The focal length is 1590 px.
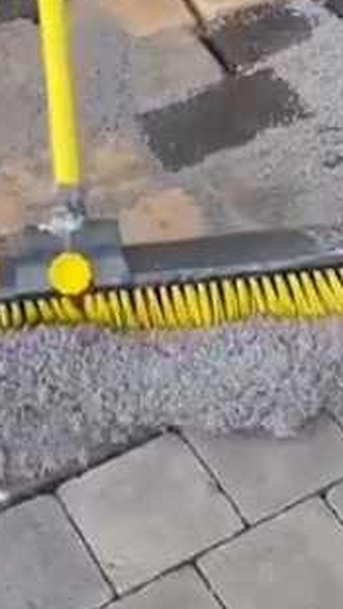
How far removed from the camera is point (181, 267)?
1963 mm

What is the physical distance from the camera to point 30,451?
1.98 m

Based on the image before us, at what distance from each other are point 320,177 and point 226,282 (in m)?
0.39

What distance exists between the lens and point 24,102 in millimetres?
2455

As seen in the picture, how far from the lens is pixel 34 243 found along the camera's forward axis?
78.1 inches

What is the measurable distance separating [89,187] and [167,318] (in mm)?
392

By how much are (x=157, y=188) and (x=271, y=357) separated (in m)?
0.43

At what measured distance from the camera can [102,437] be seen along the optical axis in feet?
6.57

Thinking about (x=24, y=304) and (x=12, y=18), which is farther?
(x=12, y=18)

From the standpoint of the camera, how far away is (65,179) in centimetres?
202

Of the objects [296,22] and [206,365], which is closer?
[206,365]

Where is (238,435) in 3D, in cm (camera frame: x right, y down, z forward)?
(8, 17, 200)

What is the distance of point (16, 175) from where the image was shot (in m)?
2.34

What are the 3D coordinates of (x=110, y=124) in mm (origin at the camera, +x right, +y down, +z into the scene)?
(-92, -273, 2413)

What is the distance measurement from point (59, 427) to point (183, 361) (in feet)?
0.58

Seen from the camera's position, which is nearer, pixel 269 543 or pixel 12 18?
pixel 269 543

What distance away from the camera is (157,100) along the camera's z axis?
2.45 metres

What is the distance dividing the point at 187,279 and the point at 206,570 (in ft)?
1.18

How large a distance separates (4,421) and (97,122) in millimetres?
615

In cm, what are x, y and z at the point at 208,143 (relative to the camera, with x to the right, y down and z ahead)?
(6, -24, 237)

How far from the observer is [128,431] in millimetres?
2007
